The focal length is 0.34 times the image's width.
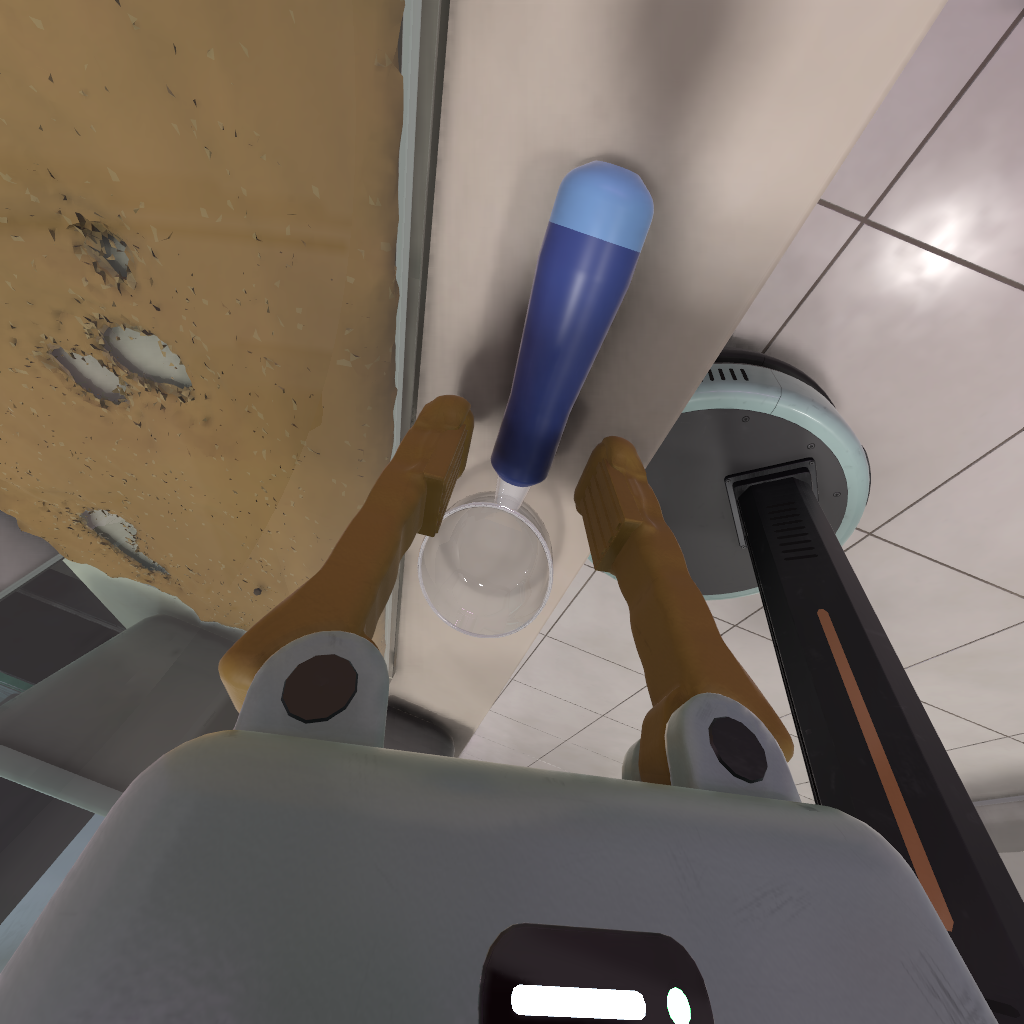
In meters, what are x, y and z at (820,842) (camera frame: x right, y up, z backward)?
(0.035, -0.037, -0.043)

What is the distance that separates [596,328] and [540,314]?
1.6 centimetres

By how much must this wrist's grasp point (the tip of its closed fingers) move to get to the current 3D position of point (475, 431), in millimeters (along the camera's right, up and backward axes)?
(-21, 16, -35)

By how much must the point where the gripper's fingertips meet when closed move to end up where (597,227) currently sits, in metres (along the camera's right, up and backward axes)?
(0.015, 0.048, 0.042)

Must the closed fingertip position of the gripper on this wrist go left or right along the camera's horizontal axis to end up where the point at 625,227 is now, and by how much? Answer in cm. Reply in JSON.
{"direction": "right", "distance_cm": 2.2}

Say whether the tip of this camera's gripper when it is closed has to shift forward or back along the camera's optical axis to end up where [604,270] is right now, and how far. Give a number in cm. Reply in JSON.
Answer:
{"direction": "back", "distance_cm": 3.7}

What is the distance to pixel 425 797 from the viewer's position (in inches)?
1.48

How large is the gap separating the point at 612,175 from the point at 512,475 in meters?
0.08

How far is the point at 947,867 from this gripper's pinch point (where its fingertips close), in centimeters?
34.7

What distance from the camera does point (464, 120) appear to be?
105mm

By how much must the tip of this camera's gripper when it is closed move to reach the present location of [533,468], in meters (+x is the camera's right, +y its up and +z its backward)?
(0.002, -0.004, -0.001)

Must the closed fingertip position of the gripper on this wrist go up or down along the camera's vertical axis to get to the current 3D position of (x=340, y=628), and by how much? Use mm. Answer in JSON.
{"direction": "down", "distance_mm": 38}

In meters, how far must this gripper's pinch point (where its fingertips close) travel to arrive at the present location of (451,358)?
0.05

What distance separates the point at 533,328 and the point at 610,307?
2.2 cm

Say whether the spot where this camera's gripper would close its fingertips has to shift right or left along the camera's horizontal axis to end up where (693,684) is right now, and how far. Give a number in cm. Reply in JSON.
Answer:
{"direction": "right", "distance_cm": 2.9}

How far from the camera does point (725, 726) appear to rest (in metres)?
0.06

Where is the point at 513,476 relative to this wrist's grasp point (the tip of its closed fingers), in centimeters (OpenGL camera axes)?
(-0.5, -0.7, -0.3)

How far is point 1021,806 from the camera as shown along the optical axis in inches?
46.95

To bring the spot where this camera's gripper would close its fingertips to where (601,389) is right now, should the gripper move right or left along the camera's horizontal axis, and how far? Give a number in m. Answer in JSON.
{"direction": "right", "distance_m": 0.028}

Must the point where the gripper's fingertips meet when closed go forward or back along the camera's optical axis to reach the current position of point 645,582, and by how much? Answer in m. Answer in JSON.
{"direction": "back", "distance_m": 0.037}
